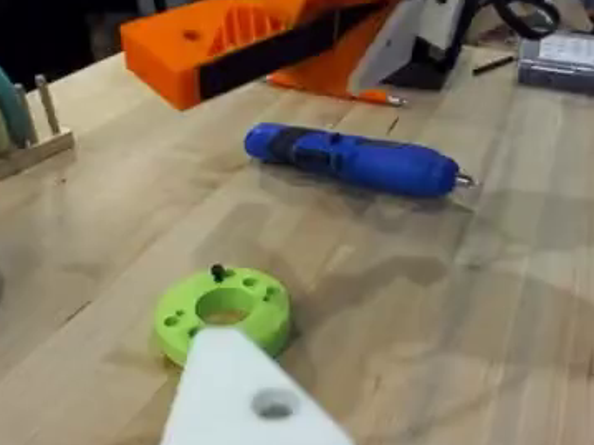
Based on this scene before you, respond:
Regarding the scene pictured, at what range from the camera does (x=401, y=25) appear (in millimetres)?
313

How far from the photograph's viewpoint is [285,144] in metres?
0.576

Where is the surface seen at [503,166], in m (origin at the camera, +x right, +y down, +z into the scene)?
(0.213, -0.058, 0.606)

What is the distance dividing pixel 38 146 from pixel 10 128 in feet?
0.112

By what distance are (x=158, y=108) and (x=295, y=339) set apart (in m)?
0.414

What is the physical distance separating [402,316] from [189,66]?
247 mm

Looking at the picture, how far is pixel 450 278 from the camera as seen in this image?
1.483ft

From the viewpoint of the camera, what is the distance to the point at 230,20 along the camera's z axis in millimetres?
262

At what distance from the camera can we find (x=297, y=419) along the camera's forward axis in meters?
0.126

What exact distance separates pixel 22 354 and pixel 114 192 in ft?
0.660

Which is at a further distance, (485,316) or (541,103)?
(541,103)

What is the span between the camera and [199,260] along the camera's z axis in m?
0.473

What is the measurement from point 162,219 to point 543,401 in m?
0.333

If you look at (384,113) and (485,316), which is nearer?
(485,316)

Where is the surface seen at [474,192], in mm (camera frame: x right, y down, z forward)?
(168, -28, 561)

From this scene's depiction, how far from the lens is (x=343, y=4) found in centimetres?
27.6

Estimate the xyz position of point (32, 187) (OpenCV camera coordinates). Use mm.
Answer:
(-235, -30, 568)

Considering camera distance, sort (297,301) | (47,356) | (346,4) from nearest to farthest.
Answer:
(346,4), (47,356), (297,301)

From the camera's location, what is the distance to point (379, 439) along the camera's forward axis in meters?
0.330

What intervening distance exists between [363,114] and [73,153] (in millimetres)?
316

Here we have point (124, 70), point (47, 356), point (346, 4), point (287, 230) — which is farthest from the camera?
point (124, 70)

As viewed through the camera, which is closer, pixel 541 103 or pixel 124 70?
pixel 541 103

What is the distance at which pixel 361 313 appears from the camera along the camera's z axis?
16.49 inches
